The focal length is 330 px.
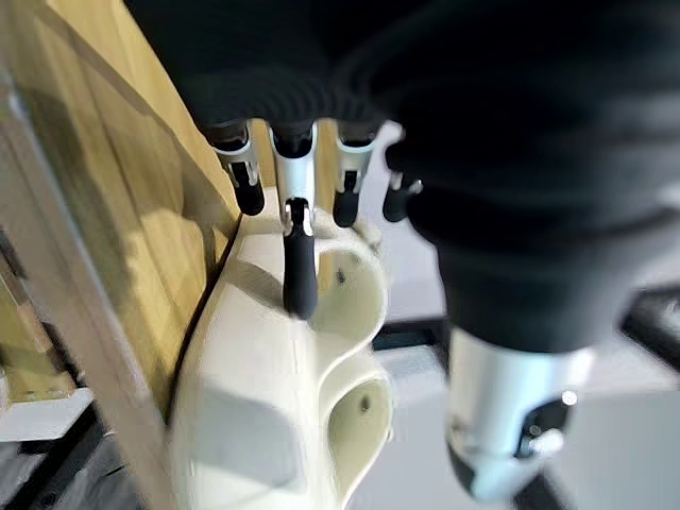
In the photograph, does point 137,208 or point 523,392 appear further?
point 137,208

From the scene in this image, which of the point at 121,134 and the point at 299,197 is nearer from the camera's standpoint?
the point at 121,134

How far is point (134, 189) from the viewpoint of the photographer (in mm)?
113

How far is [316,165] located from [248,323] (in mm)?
157

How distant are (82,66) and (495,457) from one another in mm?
166

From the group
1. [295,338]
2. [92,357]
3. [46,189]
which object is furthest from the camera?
[295,338]

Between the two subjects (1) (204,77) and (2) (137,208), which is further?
(2) (137,208)

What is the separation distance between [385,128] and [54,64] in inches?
9.72

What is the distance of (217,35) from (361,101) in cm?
2.7

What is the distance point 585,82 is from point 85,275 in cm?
11.1

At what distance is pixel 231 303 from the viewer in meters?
0.145

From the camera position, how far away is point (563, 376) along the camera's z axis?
0.080 meters

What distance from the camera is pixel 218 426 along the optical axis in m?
0.104

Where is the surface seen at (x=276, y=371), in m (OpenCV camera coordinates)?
(-0.026, 0.035, 0.120)

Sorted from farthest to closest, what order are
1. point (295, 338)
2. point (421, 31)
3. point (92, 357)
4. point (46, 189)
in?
point (295, 338), point (92, 357), point (46, 189), point (421, 31)

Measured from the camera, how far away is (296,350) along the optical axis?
131 mm

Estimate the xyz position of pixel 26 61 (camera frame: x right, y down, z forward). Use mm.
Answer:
(-70, -47, 70)

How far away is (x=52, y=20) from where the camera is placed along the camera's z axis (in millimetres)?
80

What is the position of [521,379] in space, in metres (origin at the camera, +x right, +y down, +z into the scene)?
(0.042, 0.025, 0.080)

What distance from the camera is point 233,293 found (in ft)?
0.491

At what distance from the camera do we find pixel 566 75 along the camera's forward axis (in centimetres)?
4.2

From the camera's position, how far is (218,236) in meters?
0.197

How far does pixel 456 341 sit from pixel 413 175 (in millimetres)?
45
